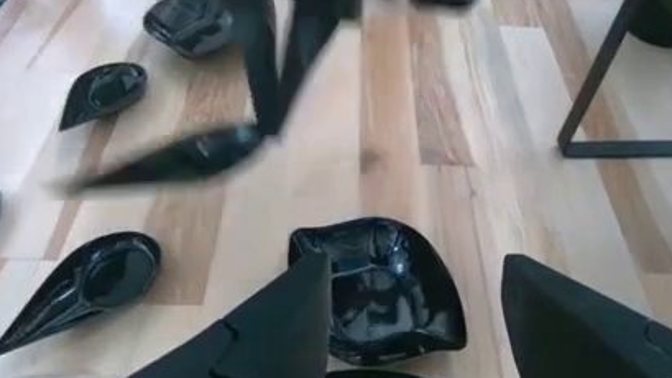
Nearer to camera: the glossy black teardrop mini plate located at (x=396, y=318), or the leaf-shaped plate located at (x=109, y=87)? The closer one is the glossy black teardrop mini plate.
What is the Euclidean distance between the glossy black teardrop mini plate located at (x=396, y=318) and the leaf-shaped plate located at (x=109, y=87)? It's about 11.1 in.
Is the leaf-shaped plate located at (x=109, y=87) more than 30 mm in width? Yes.
